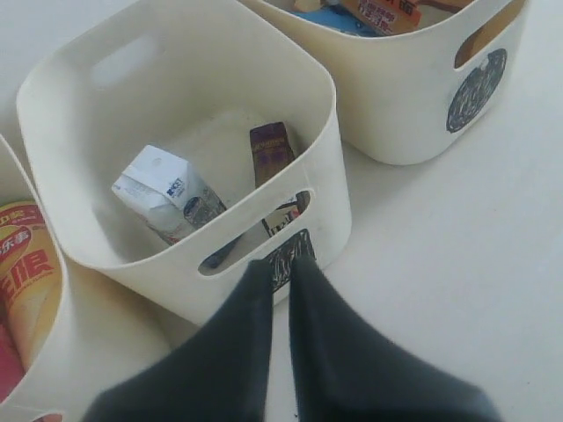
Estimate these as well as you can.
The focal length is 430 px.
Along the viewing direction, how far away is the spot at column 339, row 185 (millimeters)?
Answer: 278 mm
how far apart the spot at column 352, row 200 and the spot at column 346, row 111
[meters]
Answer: 0.076 m
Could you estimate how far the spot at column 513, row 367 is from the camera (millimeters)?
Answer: 269 mm
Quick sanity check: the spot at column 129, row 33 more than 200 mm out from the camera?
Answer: yes
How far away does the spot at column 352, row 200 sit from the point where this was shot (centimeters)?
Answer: 37.2 cm
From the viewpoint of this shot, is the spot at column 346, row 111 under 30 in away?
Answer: yes
